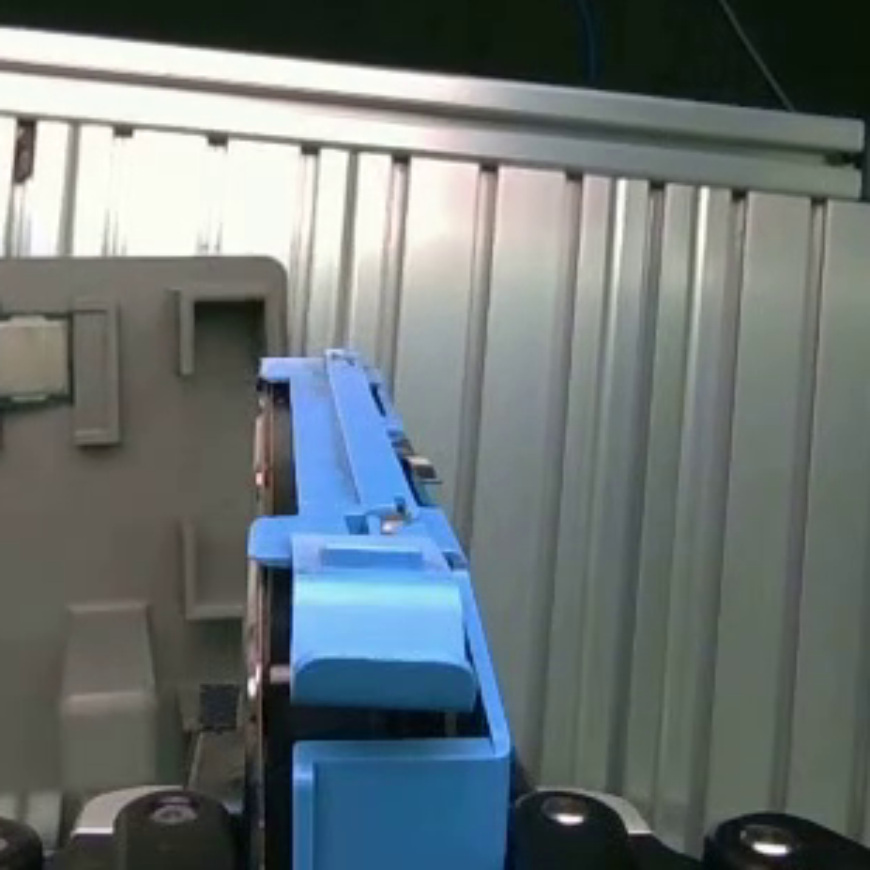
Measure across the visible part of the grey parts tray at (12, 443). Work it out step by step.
Physical size ≈ 21.5 cm
Opposite edges: (26, 259), (29, 789)
Apparent size = √((29 − 26)² + (789 − 259)²) = 530 px
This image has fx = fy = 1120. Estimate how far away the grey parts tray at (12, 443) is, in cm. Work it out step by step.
Distance = focal length × physical size ÷ apparent size = 1120 × 21.5 ÷ 530 = 45.4 cm
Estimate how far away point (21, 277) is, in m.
0.450
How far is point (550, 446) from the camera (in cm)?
49.2
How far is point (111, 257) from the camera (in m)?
0.457
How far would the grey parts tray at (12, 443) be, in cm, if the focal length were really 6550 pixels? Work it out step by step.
Distance = focal length × physical size ÷ apparent size = 6550 × 21.5 ÷ 530 = 265.7 cm
